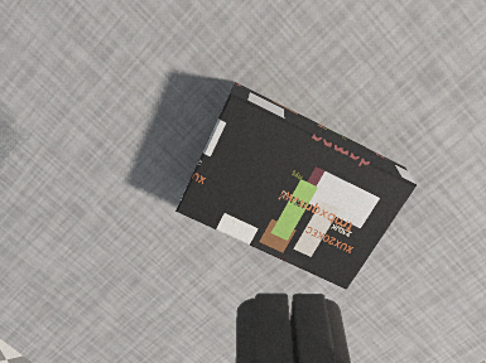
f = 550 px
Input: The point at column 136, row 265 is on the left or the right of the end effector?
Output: left
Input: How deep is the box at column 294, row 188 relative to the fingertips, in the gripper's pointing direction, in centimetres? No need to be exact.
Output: 7 cm
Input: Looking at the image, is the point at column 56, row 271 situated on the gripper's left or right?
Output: left
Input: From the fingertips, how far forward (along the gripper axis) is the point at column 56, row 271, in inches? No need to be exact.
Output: 3 in
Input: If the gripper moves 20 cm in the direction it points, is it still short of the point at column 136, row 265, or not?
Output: no
